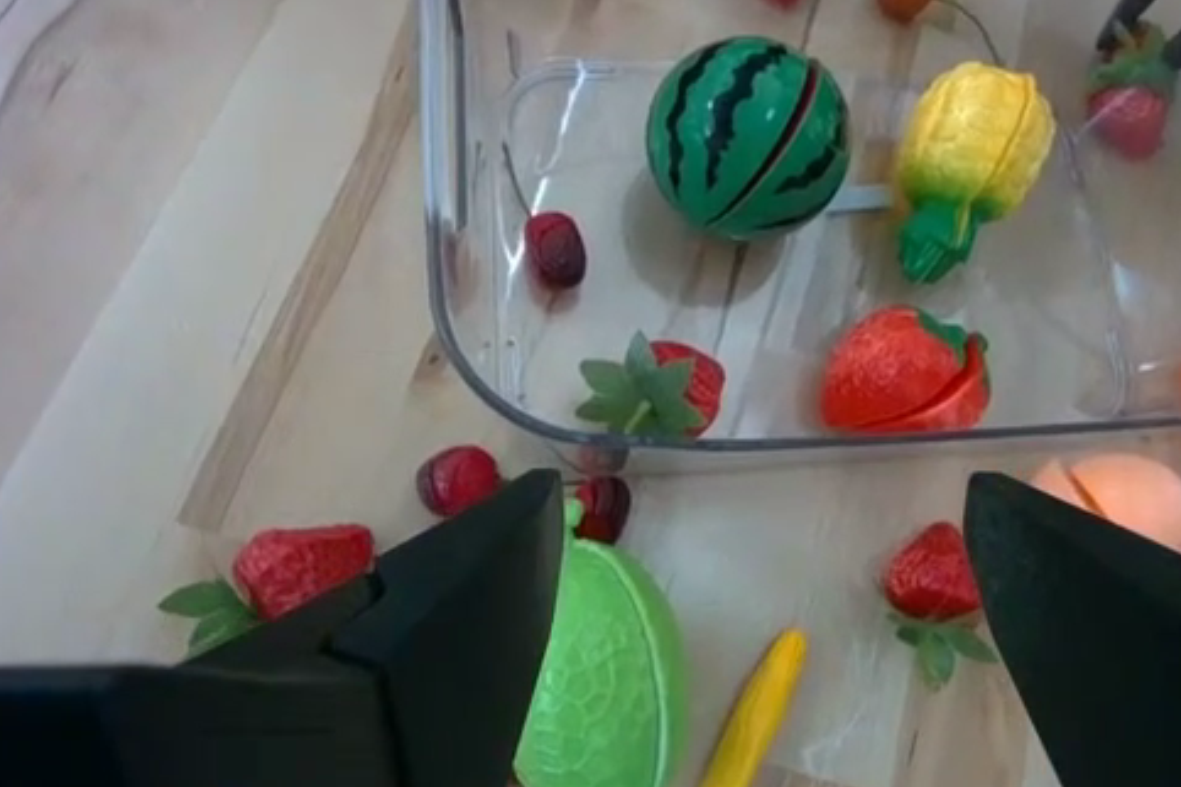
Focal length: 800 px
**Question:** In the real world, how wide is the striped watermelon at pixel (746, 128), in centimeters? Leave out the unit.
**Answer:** 6.0

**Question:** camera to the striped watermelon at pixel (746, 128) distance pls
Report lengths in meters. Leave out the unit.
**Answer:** 0.222

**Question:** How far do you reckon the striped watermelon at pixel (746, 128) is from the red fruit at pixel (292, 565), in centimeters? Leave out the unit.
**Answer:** 16.5

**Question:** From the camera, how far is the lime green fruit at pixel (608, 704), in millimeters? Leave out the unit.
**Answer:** 189

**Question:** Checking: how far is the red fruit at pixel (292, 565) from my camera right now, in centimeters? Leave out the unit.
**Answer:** 19.6

